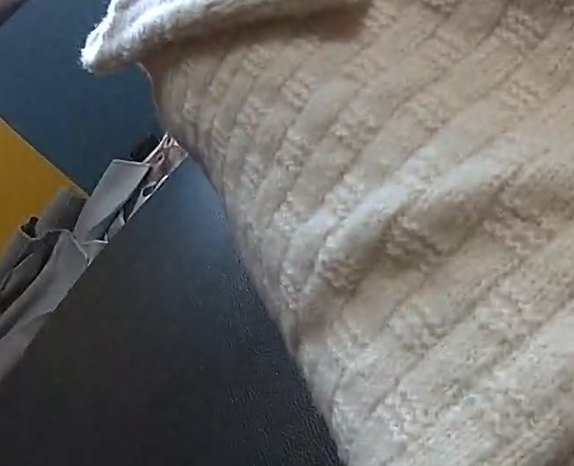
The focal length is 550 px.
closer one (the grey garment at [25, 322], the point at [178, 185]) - The point at [178, 185]
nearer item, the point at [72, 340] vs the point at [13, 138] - The point at [72, 340]
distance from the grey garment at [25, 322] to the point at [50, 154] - 33.8 centimetres
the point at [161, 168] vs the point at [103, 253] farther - The point at [161, 168]
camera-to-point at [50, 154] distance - 101.4 centimetres
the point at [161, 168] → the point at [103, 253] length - 31.2 centimetres
